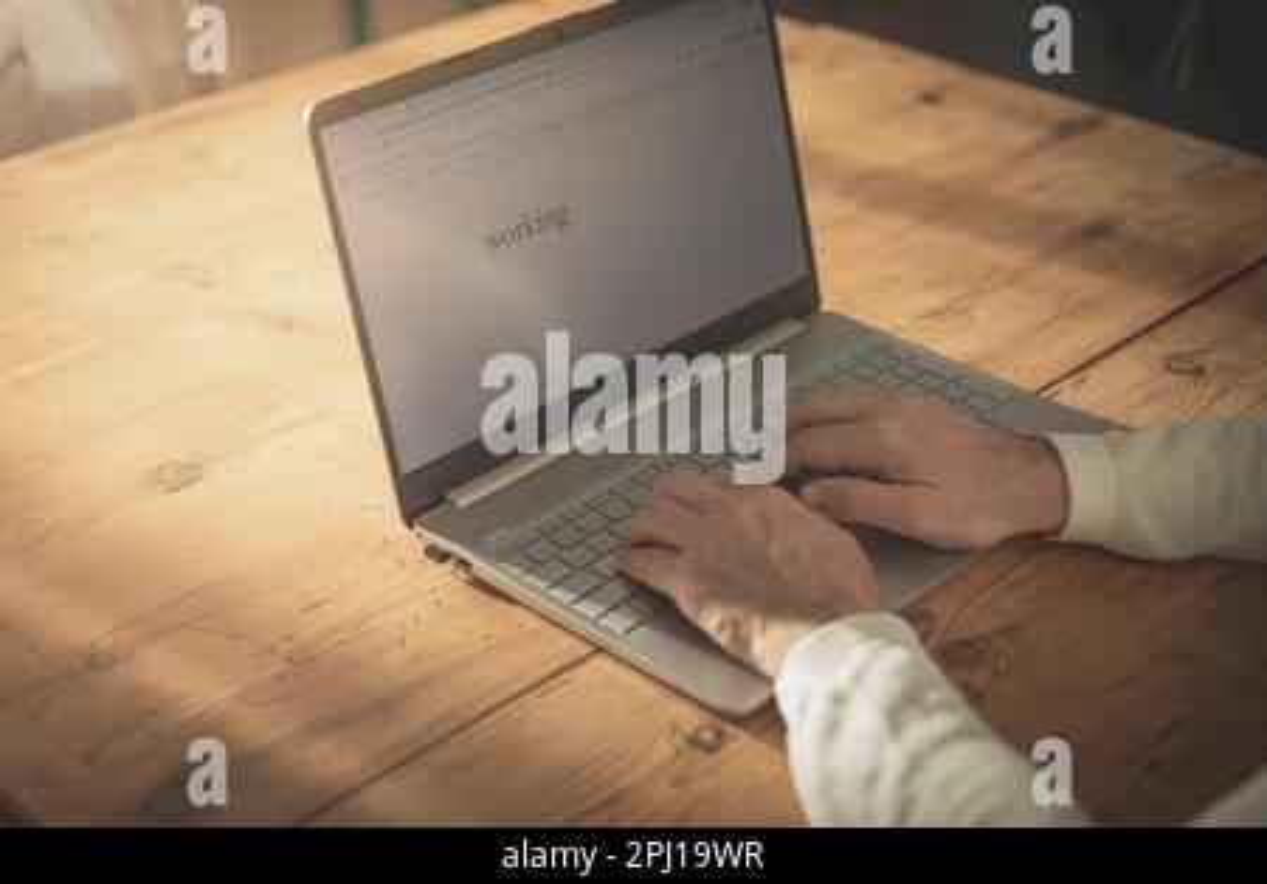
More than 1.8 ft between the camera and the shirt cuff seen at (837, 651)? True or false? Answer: True.
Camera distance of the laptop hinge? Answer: Roughly 5.3 ft.
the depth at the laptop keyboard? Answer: Roughly 5.0 ft.
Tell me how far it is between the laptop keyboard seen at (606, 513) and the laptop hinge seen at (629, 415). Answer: Roughly 0.4 ft.
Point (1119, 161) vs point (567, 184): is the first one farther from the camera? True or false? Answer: True.
